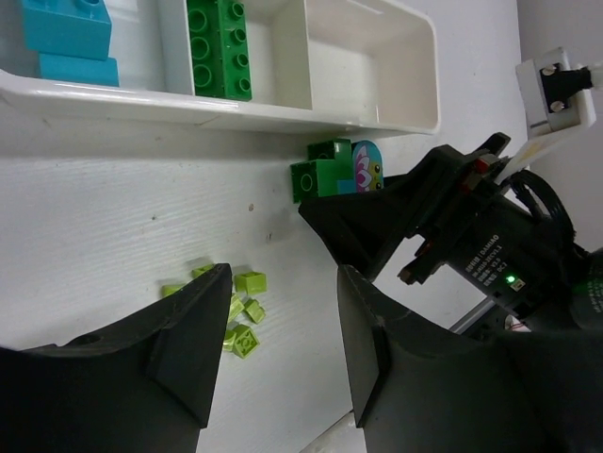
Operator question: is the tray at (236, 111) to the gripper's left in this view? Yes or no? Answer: Yes
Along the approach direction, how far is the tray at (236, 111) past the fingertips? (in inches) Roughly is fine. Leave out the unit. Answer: 3
